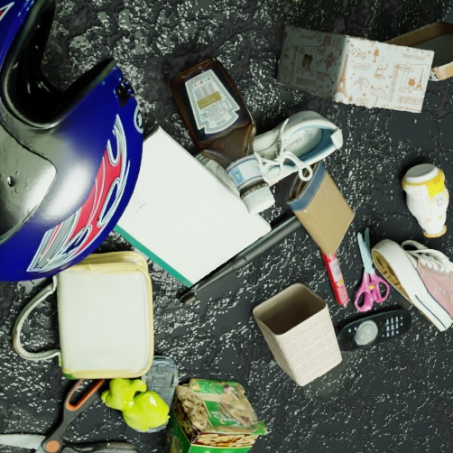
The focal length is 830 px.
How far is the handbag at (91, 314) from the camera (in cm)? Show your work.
Edge pixels: (12, 329), (154, 329)
Physical size across the line of sight ≈ 18.3 cm
Size in pixels = 154 - 12 = 142 px
Depth = focal length · physical size / size in pixels = 830 · 18.3 / 142 = 107.0 cm
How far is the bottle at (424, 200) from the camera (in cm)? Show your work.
Edge pixels: (418, 164), (437, 237)
Physical size across the line of sight ≈ 11.3 cm
Size in pixels = √((437 - 418)² + (237 - 164)²) = 75 px
Depth = focal length · physical size / size in pixels = 830 · 11.3 / 75 = 125.1 cm
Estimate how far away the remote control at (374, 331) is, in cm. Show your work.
Edge pixels: (337, 340), (411, 315)
Physical size across the line of sight ≈ 12.3 cm
Size in pixels = √((411 - 337)² + (340 - 315)²) = 78 px
Depth = focal length · physical size / size in pixels = 830 · 12.3 / 78 = 130.9 cm
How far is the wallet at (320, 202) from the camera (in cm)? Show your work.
Edge pixels: (294, 179), (338, 248)
Physical size across the line of sight ≈ 11.5 cm
Size in pixels = √((338 - 294)² + (248 - 179)²) = 82 px
Depth = focal length · physical size / size in pixels = 830 · 11.5 / 82 = 116.4 cm
